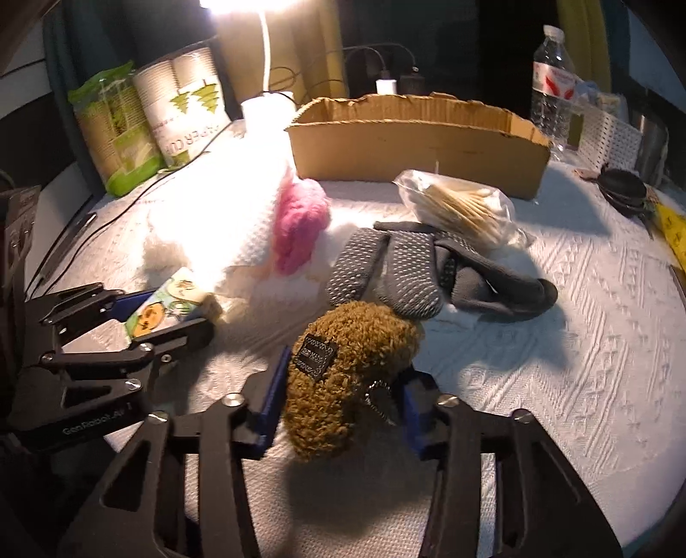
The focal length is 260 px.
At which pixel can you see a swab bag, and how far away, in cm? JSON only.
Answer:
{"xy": [458, 208], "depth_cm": 14.5}

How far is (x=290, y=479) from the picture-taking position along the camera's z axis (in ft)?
0.319

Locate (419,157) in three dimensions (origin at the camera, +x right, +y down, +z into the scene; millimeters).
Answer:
(72, -111, 213)

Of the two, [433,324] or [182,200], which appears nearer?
[433,324]

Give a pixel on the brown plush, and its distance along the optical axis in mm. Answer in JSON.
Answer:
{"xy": [348, 368], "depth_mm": 94}

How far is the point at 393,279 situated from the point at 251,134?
0.419m

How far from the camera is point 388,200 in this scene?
22.8 centimetres

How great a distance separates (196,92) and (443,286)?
0.475 metres

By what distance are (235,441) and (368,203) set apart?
211 millimetres

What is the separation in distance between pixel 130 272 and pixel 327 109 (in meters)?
0.312

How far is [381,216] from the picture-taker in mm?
214

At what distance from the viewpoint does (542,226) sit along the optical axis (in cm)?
18.7

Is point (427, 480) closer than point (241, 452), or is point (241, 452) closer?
point (241, 452)

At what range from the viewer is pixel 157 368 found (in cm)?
11.0

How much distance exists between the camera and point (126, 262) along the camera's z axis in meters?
0.224

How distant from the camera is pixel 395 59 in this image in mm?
306

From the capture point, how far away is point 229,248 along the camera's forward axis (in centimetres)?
15.0

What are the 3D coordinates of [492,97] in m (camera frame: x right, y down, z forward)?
(0.447, -0.537, 0.537)

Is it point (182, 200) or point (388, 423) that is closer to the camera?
point (388, 423)
